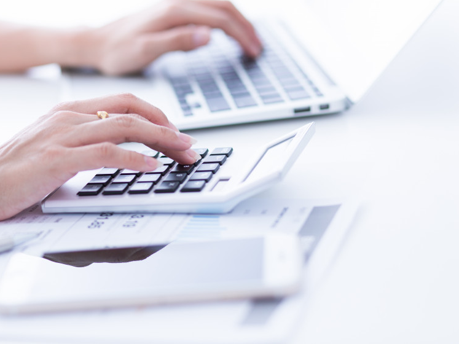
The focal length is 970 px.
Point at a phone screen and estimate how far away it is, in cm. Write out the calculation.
Position in the image: (150, 268)
Endpoints: (35, 281), (262, 258)
Span in pixels = sqrt((262 - 35)**2 + (281 - 258)**2) = 228 px
Actual span ~ 10.1 cm
Distance from the camera = focal length * actual span / span in pixels = 970 * 10.1 / 228 = 43.0 cm
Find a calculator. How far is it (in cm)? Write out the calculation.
Position in the image: (181, 181)
Endpoints: (42, 207), (298, 155)
Span in pixels = sqrt((298 - 42)**2 + (207 - 155)**2) = 261 px
Actual span ~ 13.3 cm
Distance from the camera = focal length * actual span / span in pixels = 970 * 13.3 / 261 = 49.4 cm
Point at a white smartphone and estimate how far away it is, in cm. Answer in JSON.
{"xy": [151, 274], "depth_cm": 42.6}
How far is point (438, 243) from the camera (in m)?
0.433
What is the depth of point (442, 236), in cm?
43.7
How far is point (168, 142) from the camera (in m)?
0.504
